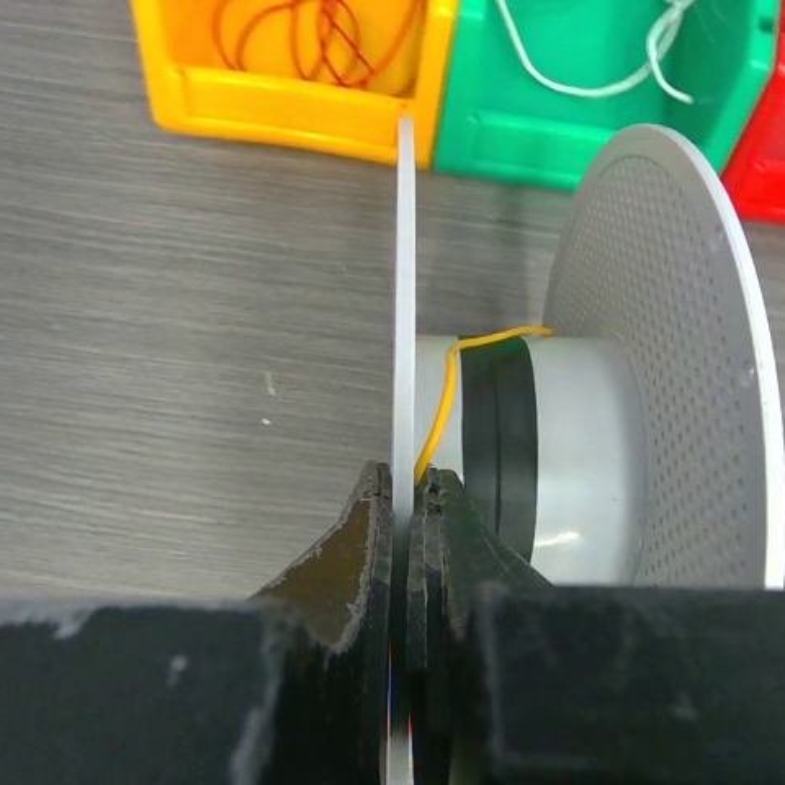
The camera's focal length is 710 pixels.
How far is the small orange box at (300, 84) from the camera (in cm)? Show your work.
Actual size ≈ 11.9 cm
Endpoints: (148, 84), (442, 84)
Apparent size = 442 - 148 = 294 px
Distance = focal length · actual size / apparent size = 710 · 11.9 / 294 = 28.7 cm
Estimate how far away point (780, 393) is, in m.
0.340
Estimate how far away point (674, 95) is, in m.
0.311
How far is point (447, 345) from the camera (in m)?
0.193
